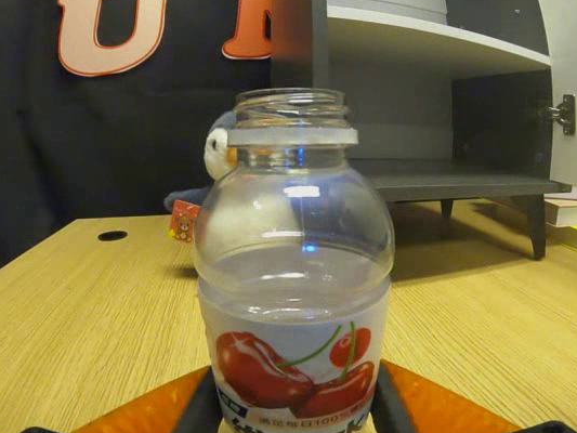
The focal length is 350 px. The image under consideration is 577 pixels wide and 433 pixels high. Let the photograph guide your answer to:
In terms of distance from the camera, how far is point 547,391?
0.587 ft

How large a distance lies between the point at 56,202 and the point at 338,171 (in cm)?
83.6

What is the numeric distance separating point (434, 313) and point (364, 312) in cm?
27.8

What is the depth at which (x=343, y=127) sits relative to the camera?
9.4 cm

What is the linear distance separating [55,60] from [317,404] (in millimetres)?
885

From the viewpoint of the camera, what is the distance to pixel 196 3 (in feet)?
1.982

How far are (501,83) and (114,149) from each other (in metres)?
0.759

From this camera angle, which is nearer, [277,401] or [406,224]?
[277,401]

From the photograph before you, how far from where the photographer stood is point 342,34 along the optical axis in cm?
33.7

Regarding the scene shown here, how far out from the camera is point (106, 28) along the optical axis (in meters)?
0.591

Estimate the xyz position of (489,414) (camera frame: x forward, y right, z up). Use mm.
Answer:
(82, 66, -74)

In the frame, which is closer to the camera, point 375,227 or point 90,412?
point 375,227

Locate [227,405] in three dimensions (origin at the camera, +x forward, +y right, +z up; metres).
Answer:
(0.109, -0.022, -0.079)

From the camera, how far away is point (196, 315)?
0.332 m

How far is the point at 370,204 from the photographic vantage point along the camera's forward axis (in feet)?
0.320

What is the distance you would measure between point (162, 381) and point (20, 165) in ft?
2.447

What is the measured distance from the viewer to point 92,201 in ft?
2.307

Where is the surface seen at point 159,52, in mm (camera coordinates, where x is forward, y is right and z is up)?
(624, -274, 395)

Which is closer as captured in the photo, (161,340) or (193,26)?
(161,340)

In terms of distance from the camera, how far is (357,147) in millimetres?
569

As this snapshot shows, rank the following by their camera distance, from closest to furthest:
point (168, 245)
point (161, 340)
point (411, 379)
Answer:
point (411, 379) < point (161, 340) < point (168, 245)

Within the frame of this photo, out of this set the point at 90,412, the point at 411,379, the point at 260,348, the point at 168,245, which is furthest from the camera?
the point at 168,245
